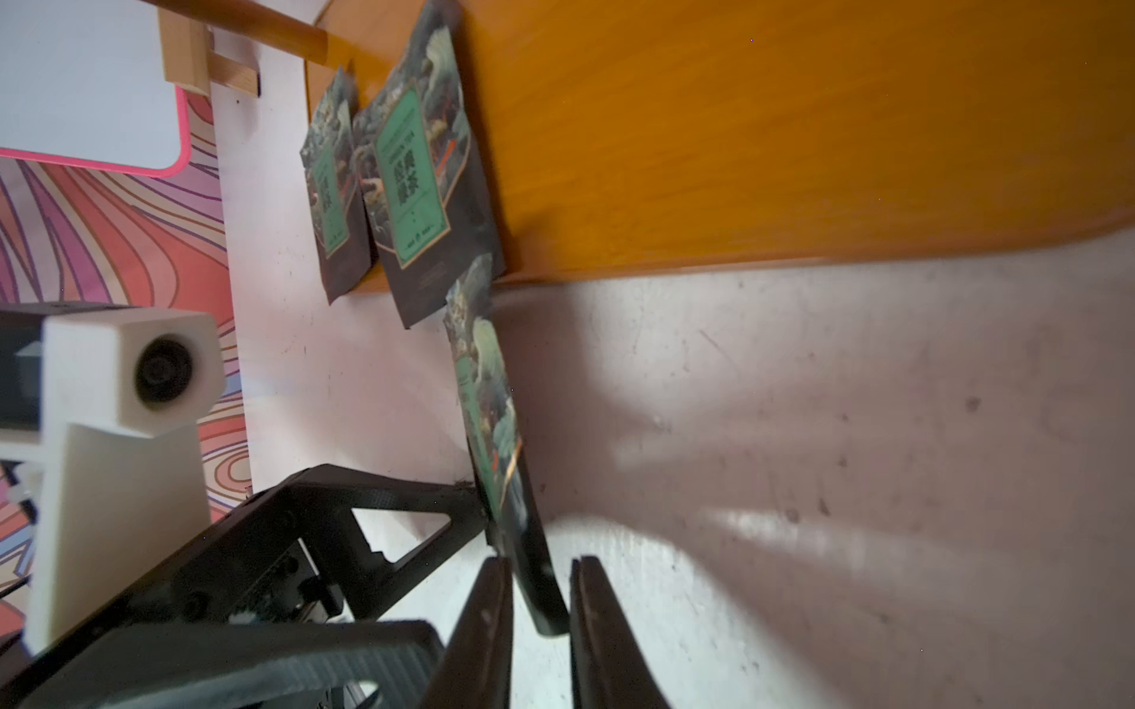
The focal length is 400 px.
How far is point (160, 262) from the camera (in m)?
0.523
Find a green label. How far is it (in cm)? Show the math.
Pixel: (420, 220)
Endpoints: (395, 106), (424, 249)
Apparent size = √((424 - 395)² + (249 - 106)²) = 146 px
True size ≈ 5.0 cm
Depth = focal length × true size / apparent size = 400 × 5.0 / 146 = 13.7 cm
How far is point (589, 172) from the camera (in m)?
0.098
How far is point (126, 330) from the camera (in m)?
0.104
